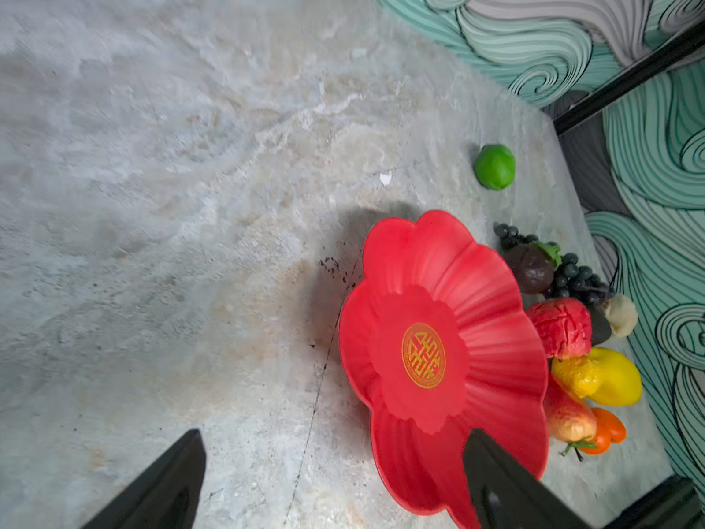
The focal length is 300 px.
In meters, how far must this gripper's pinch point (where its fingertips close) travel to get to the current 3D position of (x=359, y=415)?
0.171

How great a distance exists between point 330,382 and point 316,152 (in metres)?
0.214

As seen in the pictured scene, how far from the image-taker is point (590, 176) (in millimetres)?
741

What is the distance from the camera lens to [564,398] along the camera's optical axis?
357 millimetres

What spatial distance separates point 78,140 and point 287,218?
15.6 cm

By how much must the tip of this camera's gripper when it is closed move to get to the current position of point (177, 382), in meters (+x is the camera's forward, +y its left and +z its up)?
(0.093, 0.108, -0.019)

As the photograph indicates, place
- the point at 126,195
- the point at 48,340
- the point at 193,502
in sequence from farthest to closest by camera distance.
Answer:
the point at 126,195 → the point at 48,340 → the point at 193,502

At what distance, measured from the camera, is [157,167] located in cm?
22.0

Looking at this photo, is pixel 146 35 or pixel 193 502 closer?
pixel 193 502

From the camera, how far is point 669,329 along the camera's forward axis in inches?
23.98

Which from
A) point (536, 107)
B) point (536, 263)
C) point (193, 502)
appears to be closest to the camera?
point (193, 502)

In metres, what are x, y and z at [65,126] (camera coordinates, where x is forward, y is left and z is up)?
(0.195, 0.199, 0.089)

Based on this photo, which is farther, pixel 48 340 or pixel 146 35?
pixel 146 35

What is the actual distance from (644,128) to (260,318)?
34.29 inches

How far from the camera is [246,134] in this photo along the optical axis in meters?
0.273

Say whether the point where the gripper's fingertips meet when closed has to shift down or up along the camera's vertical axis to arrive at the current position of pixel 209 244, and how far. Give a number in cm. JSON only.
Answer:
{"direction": "up", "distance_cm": 6.7}

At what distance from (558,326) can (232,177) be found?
399 mm

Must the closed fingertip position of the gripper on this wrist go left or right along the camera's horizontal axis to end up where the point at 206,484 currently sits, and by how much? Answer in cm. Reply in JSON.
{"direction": "left", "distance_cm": 8.5}

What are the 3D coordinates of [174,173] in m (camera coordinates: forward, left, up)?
(0.226, 0.140, 0.066)

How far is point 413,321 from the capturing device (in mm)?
312

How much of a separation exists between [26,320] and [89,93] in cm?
15.8

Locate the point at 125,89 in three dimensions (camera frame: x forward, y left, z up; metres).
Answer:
(0.225, 0.178, 0.128)

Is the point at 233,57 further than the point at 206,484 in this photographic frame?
Yes

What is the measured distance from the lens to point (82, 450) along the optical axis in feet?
0.500

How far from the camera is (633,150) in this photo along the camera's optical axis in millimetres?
682

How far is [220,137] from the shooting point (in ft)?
0.847

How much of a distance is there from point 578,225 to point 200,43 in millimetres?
716
